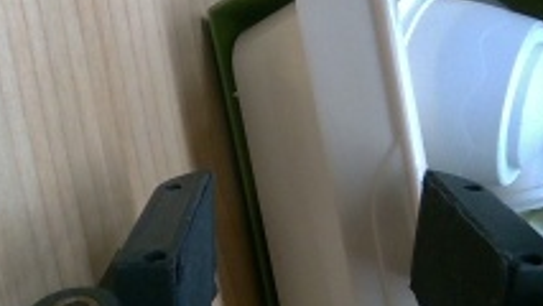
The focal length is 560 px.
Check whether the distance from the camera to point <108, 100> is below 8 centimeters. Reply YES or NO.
NO.
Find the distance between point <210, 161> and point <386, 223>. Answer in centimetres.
Estimated: 6.3 centimeters.
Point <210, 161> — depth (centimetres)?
Approximately 15.8 centimeters.
